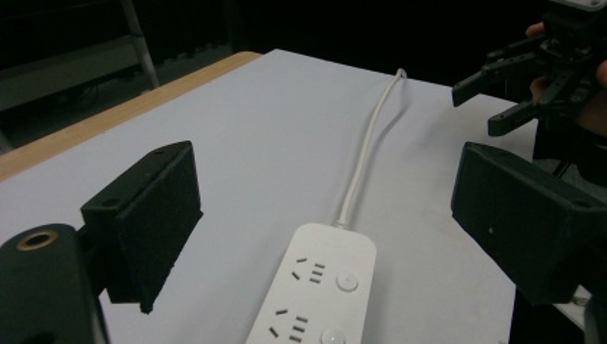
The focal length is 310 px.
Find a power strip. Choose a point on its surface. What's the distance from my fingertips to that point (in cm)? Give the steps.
Where the fingertips would meet: pixel (331, 177), depth ~ 11.2 cm
Power strip: pixel (312, 311), depth ~ 20.6 cm
Ahead = object depth - fingertip depth = 20.6 - 11.2 = 9.4 cm
Right of the fingertips ~ -0.4 cm
Down from the fingertips ~ 9.1 cm
Total distance = sqrt(ahead**2 + right**2 + down**2) = sqrt(9.4**2 + (-0.4)**2 + 9.1**2) = 13.1 cm
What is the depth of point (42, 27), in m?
1.559
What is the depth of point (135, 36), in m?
1.630
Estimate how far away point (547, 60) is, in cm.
30.9
